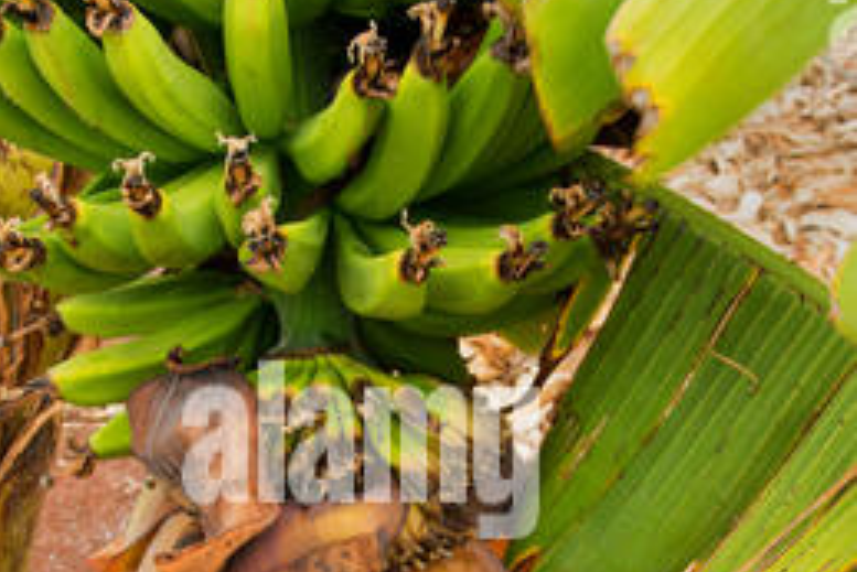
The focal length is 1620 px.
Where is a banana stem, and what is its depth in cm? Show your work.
Location: (315, 315)
Edges: (299, 352), (332, 256)
Span in pixels = √((332 - 299)² + (352 - 256)²) = 102 px
True span ≈ 5.5 cm
Distance from the camera = focal length × true span / span in pixels = 1620 × 5.5 / 102 = 87.4 cm
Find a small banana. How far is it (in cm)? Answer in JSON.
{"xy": [256, 24], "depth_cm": 79.3}
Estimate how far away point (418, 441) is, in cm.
81.4
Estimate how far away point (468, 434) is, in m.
0.826
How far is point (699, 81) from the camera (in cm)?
57.1
